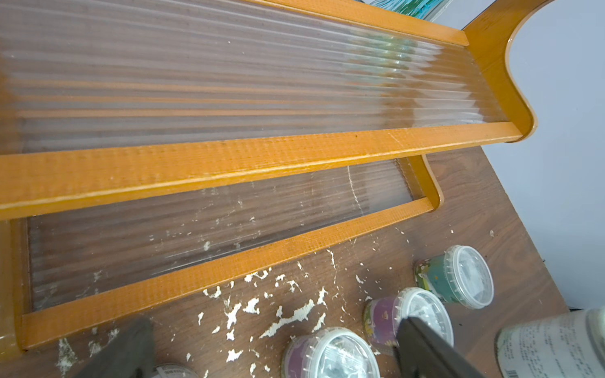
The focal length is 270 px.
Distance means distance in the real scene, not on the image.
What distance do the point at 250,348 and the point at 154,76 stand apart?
229 mm

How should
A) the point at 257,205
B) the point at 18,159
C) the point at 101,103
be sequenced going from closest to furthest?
the point at 18,159 < the point at 101,103 < the point at 257,205

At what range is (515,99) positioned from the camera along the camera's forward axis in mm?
342

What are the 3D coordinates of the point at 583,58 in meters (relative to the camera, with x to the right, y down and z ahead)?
(0.520, -0.232, 0.565)

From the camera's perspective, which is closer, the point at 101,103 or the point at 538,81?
the point at 101,103

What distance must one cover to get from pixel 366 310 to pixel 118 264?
26.6cm

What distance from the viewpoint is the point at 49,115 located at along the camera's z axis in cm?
9.8

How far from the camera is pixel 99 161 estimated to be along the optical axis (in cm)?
9.8

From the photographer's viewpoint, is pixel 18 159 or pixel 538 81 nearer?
pixel 18 159

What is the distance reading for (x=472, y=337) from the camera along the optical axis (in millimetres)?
423

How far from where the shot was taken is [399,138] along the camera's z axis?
210 millimetres

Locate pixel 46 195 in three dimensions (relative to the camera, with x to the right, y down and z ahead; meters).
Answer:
(-0.088, 0.002, 0.085)

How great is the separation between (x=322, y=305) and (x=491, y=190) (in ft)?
1.579

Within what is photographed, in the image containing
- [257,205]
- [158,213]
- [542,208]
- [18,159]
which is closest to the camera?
[18,159]

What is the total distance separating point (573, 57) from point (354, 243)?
0.579 m

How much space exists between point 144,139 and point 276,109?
76mm

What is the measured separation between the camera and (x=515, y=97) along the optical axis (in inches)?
13.46

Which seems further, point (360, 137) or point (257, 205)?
point (257, 205)

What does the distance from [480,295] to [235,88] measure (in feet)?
1.199

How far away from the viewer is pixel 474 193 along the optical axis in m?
0.566

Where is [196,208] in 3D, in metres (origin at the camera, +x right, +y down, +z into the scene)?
(-0.106, 0.018, 0.265)

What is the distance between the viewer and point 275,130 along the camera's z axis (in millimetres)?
157

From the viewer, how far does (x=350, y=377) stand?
0.232m
